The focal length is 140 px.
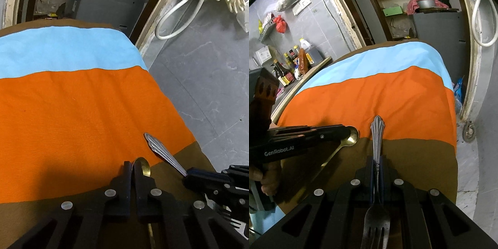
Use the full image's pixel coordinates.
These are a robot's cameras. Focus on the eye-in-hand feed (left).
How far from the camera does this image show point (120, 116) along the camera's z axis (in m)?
0.164

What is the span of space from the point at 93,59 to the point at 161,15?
63.0 cm

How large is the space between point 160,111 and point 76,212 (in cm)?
17.1

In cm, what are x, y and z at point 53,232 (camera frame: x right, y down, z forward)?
(-3.7, 5.3, 4.7)

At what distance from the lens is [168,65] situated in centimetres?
72.9

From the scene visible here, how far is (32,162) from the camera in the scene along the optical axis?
0.097 metres

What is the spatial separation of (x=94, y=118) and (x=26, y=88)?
9.4 cm

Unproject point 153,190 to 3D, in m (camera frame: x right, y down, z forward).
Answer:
(0.018, 0.040, 0.077)

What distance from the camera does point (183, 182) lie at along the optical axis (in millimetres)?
135

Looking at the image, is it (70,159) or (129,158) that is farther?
(129,158)

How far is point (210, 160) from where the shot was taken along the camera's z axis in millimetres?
592

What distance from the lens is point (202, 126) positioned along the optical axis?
2.007ft

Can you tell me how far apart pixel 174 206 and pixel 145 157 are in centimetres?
8.1

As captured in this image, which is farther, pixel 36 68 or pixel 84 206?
pixel 36 68

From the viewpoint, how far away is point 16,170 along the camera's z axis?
0.086 meters

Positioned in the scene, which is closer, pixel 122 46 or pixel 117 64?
pixel 117 64

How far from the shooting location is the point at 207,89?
0.554 m
